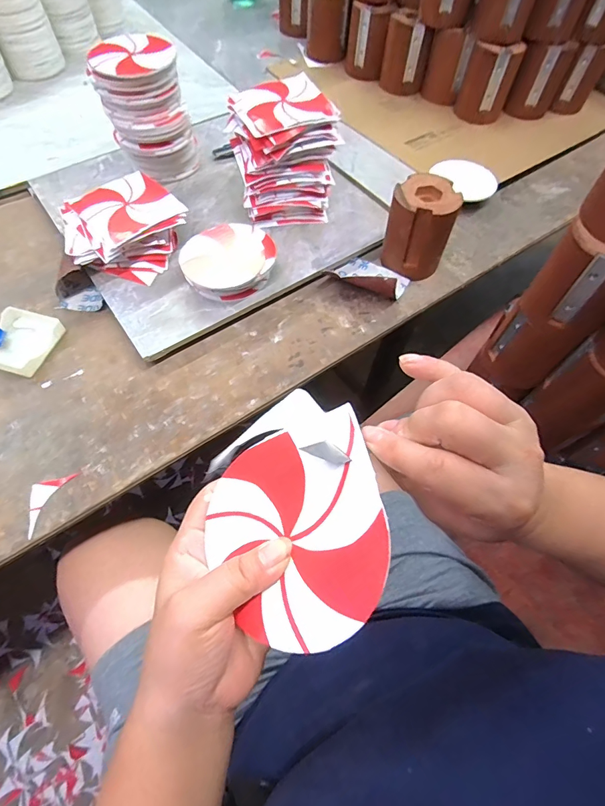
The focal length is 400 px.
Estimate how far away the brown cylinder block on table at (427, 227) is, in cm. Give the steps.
Edges: (437, 175), (397, 273)
Real size ≈ 13.3 cm
Size in pixels = √((437 − 397)² + (273 − 175)²) = 106 px
Distance = focal length × real size ÷ size in pixels = 400 × 13.3 ÷ 106 = 50.2 cm
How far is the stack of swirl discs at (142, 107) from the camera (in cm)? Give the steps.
Edges: (128, 34), (161, 183)
Real size ≈ 20.7 cm
Size in pixels = √((161 − 128)² + (183 − 34)²) = 153 px
Distance = focal length × real size ÷ size in pixels = 400 × 20.7 ÷ 153 = 54.1 cm
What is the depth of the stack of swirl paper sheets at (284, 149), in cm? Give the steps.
Edges: (284, 79), (284, 225)
Real size ≈ 19.5 cm
Size in pixels = 225 − 79 = 146 px
Distance = focal length × real size ÷ size in pixels = 400 × 19.5 ÷ 146 = 53.4 cm
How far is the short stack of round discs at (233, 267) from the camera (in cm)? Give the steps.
Edges: (178, 262), (275, 262)
Real size ≈ 12.1 cm
Size in pixels = 275 − 178 = 97 px
Distance = focal length × real size ÷ size in pixels = 400 × 12.1 ÷ 97 = 49.9 cm
